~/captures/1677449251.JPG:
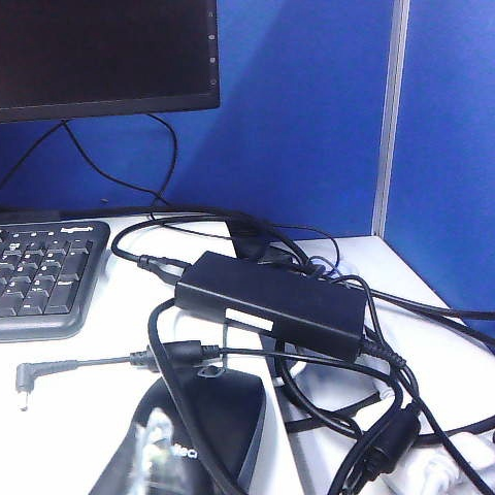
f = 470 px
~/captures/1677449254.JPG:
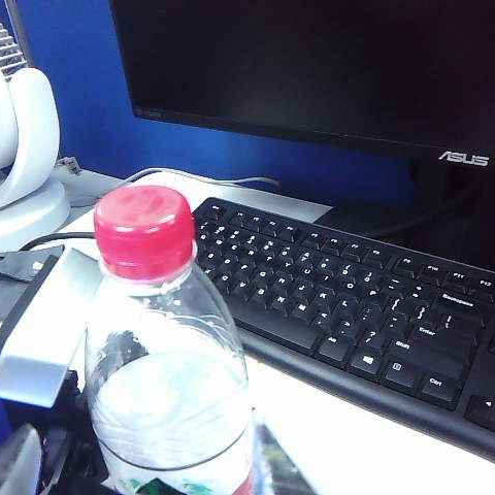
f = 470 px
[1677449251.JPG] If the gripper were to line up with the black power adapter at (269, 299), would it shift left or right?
right
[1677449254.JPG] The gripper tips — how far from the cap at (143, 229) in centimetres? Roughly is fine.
7 cm
